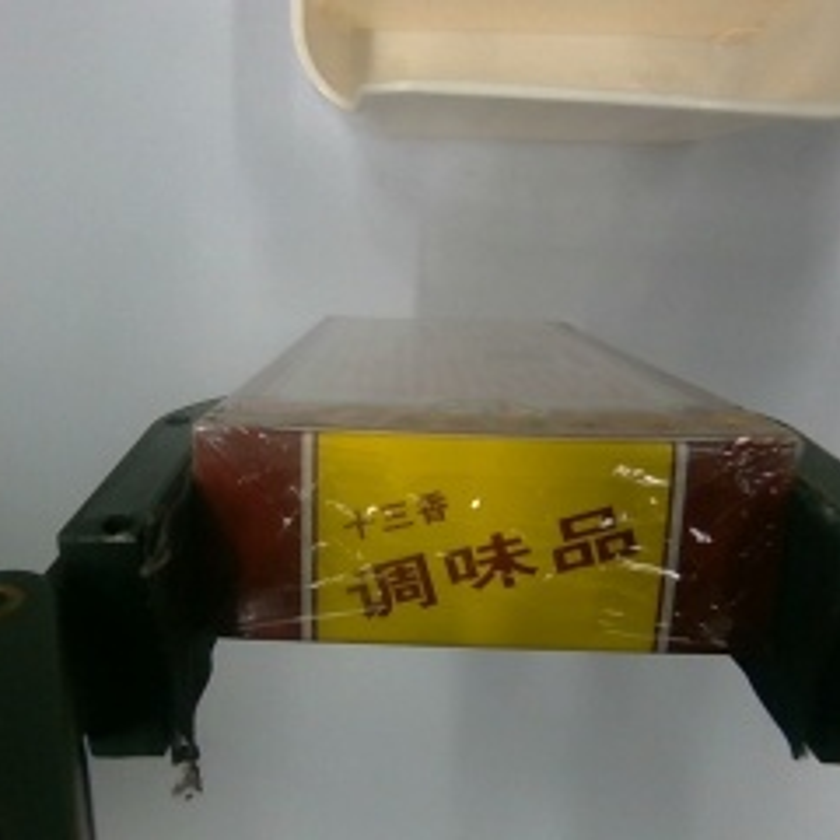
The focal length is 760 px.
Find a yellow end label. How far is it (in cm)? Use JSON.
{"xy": [488, 537], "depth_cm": 6.8}
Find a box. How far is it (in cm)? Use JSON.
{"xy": [477, 488], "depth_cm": 6.7}
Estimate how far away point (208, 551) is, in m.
0.07
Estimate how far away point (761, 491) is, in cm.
7.1
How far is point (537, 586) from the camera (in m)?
0.07
